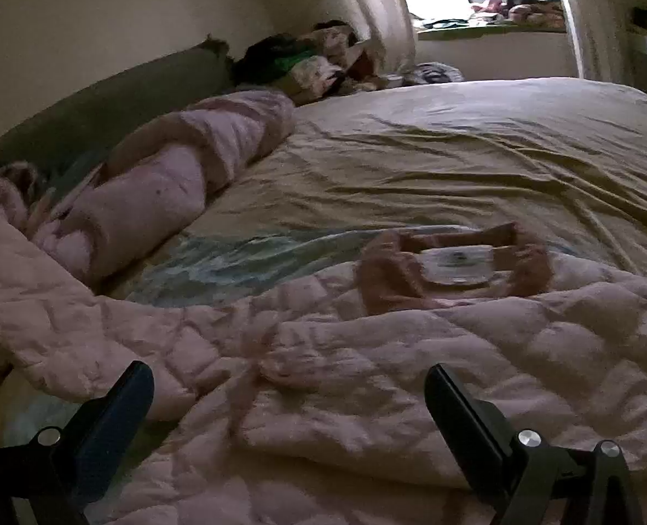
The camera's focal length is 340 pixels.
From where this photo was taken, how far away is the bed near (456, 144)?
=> ~27.9 inches
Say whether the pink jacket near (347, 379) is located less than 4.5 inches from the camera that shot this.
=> no
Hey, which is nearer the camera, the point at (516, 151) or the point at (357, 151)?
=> the point at (516, 151)
